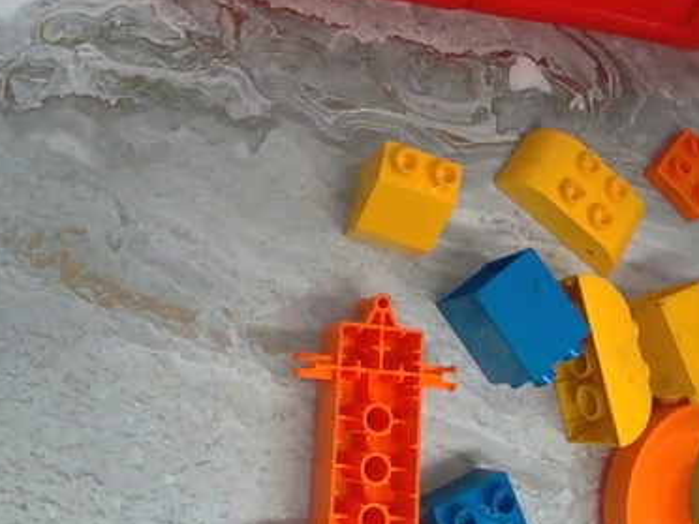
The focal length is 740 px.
**Is the gap between the fingertips and the orange brick at (690,175) smaller than 20 inches? Reply YES or NO.**
YES

**Is the gap between the fingertips and the small blue brick at (515,320) smaller than 5.6 inches? Reply YES or NO.**
NO

**Is the gap between the fingertips and the blue cube at (474,521) smaller than 5 inches? Reply YES or NO.**
NO

